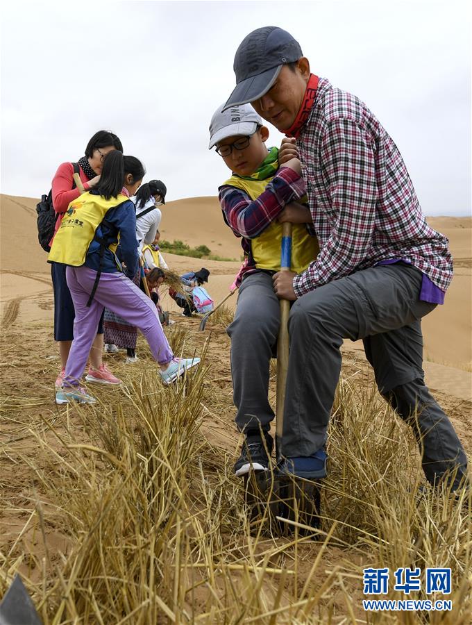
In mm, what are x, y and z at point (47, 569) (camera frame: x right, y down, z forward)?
(-577, 787, 1740)

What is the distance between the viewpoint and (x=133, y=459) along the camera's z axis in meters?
2.00

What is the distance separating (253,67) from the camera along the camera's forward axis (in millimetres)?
2217

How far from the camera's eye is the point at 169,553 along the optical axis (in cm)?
165

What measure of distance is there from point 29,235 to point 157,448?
97.6 feet

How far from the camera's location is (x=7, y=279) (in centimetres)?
1722

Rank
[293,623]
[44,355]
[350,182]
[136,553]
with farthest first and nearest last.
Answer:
[44,355]
[350,182]
[136,553]
[293,623]

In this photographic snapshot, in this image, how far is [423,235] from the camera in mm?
2324

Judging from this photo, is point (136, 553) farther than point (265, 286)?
No

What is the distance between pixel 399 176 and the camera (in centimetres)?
229

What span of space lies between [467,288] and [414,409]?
17154mm

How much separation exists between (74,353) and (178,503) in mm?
2355

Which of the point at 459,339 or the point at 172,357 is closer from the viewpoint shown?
the point at 172,357

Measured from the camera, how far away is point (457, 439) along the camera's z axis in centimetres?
254

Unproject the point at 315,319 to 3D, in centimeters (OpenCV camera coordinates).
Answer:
(29, 3, 209)

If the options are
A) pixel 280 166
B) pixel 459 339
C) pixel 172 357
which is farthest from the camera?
pixel 459 339

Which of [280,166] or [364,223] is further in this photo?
[280,166]

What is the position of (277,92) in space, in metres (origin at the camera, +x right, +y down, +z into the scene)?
(0.16, -0.86, 2.21)

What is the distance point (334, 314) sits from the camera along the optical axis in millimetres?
2119

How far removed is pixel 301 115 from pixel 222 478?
5.00ft

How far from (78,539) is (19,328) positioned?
6.93 m

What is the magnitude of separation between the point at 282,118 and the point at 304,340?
89 cm

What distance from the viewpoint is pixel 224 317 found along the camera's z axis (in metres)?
8.37
